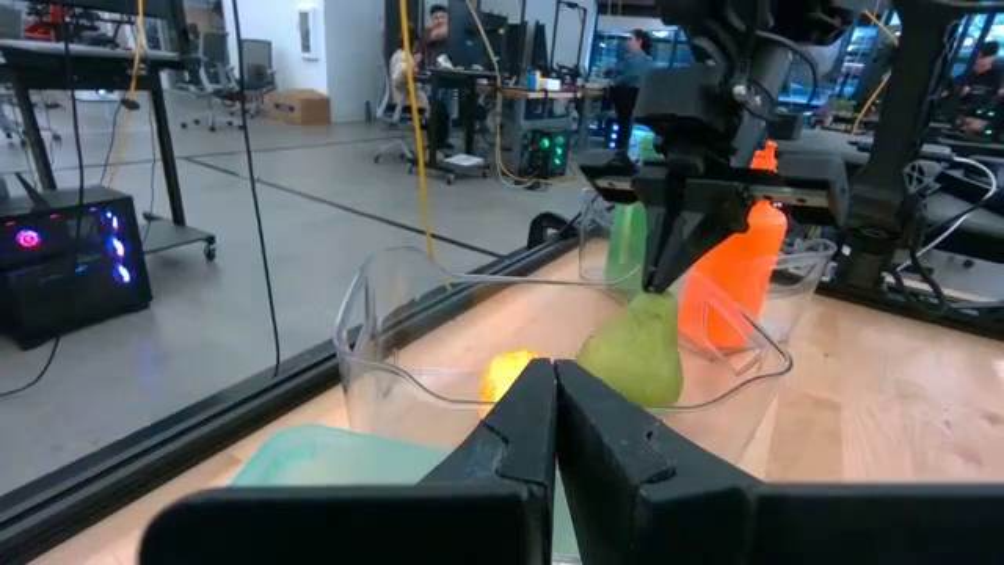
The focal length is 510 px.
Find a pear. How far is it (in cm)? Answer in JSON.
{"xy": [629, 353], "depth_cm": 32.8}
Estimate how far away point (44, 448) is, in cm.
135.5
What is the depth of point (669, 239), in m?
0.347
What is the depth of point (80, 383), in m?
1.598
